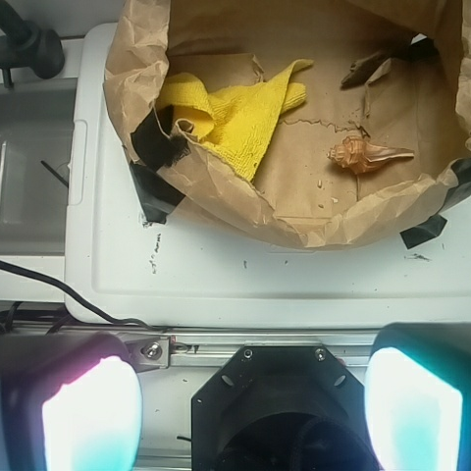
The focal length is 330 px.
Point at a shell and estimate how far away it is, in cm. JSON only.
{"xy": [365, 154], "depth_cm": 26.9}
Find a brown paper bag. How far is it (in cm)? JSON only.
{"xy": [236, 195], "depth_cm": 17.4}
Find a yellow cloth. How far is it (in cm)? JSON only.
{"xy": [231, 113], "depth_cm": 28.2}
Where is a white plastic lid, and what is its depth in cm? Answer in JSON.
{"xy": [285, 281], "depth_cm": 27.9}
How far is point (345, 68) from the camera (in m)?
0.299
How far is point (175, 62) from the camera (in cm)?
29.2
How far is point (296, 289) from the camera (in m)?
0.278
